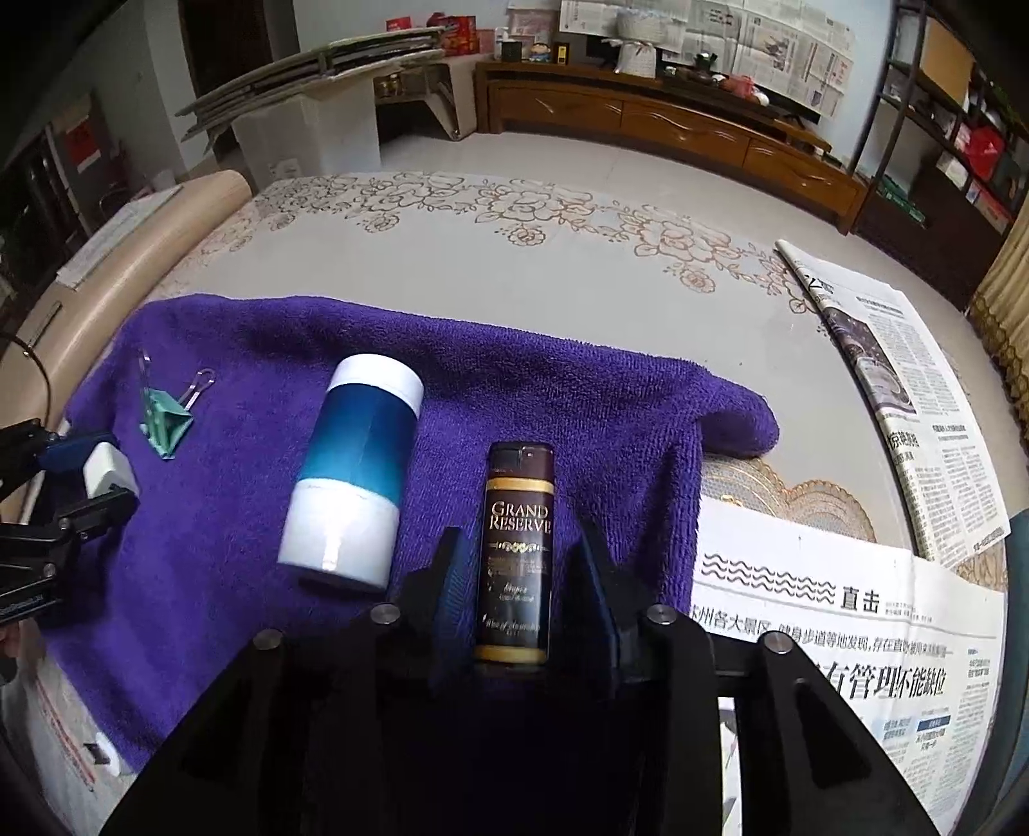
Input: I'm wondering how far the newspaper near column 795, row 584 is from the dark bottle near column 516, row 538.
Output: 114 millimetres
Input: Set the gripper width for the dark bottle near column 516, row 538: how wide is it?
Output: 23 millimetres
